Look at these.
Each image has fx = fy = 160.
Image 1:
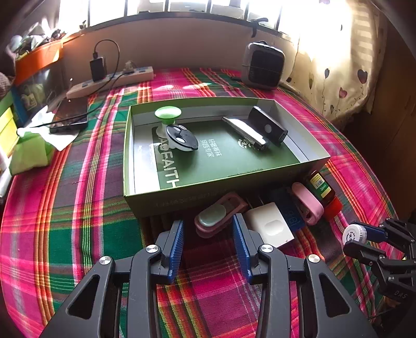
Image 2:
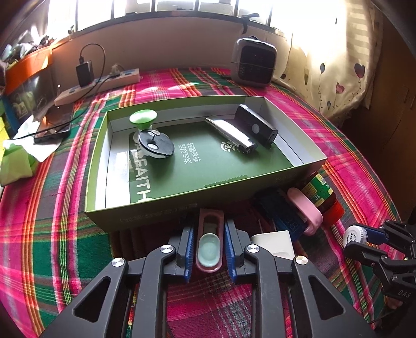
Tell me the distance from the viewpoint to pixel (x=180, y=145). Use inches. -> 7 in
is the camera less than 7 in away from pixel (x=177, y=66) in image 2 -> Nope
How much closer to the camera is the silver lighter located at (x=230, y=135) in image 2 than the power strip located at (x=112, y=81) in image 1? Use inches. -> 5 in
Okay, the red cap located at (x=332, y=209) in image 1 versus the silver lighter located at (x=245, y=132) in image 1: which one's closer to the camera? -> The red cap
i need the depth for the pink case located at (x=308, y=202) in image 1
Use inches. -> 5 in
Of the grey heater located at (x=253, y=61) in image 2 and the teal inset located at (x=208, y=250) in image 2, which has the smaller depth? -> The teal inset
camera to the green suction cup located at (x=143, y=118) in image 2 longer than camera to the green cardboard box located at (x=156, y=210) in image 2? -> Yep
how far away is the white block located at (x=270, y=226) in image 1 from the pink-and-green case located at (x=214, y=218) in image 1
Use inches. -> 2 in
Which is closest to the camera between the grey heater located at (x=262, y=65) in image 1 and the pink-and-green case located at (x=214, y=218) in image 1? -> The pink-and-green case
